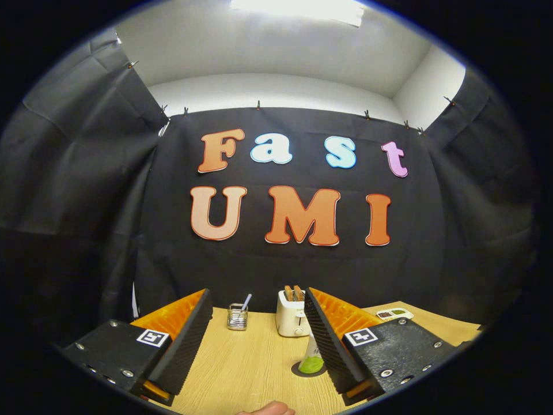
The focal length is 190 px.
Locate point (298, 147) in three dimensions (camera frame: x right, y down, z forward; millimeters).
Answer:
(130, -395, 1041)

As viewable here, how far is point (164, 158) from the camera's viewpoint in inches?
39.43

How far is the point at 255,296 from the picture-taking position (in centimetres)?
76.6

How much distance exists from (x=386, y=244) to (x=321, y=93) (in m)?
1.493

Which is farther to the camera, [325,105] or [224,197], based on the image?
[325,105]

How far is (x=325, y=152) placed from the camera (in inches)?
40.46

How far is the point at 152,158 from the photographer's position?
98.3cm

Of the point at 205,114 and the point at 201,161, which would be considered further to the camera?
the point at 205,114

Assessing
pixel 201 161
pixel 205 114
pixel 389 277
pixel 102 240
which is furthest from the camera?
pixel 205 114

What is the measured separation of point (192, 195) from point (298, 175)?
0.568 m

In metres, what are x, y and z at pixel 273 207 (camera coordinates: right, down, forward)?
(-0.012, 0.001, 0.888)

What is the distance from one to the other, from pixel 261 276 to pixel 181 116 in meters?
1.411

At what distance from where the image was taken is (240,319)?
53.8 cm

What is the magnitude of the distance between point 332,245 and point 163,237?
33.47 inches

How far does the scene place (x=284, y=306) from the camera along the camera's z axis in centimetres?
52.4

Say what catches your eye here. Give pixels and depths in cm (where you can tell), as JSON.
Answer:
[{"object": "small clear cup", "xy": [237, 317]}, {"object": "wooden table", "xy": [243, 369]}, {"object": "white toaster", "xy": [291, 316], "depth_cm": 49.1}, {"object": "dark round coaster", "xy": [302, 372]}]

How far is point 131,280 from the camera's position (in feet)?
2.279

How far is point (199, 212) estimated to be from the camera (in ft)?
2.920
